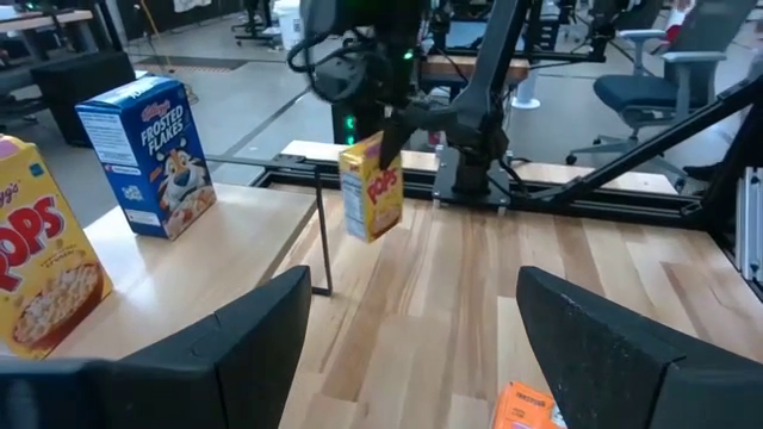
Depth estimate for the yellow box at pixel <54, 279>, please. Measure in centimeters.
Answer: 24.6 centimeters.
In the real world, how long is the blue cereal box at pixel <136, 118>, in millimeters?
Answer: 127 millimeters.
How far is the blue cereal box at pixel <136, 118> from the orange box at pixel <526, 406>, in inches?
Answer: 13.5 inches.
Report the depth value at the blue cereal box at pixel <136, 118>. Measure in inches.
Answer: 11.4 inches.
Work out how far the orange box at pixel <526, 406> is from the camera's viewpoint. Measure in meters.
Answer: 0.241 meters.
